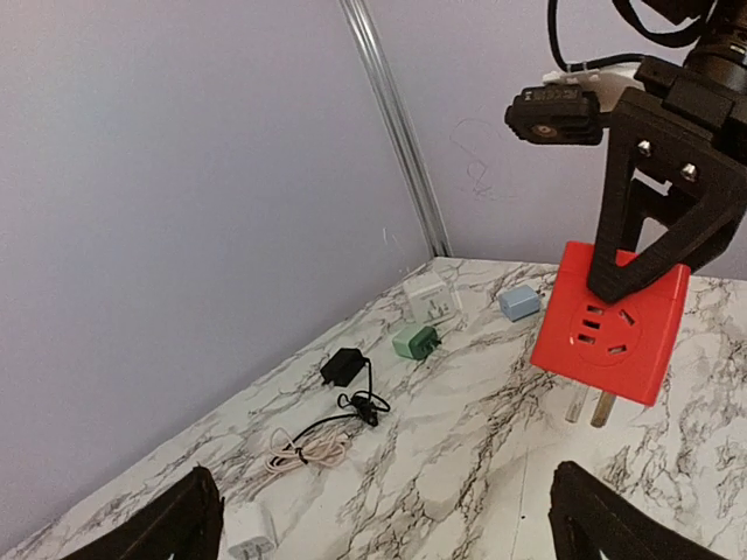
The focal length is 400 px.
Subtracting the camera distance of the black adapter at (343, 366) from that of the white charger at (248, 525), is the result negative or positive?
Answer:
negative
Is the gripper's left side, from the camera's view, the side facing the white charger?
Answer:
yes
If the image is revealed gradually from the bottom up, which of the white charger or the black adapter appears last?
Answer:
the black adapter
Which wording, closer to or farther from, turns 'the white charger is ___ the lens than the black adapter' into an incorrect statement?
Answer:
farther from
